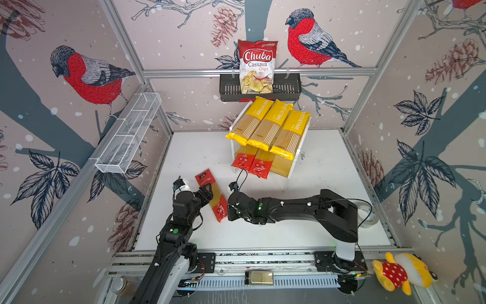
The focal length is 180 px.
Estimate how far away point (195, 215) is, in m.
0.66
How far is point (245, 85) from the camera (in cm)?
89.6
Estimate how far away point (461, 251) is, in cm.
59.0
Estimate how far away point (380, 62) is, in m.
0.90
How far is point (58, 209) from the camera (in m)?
0.53
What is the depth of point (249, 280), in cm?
67.9
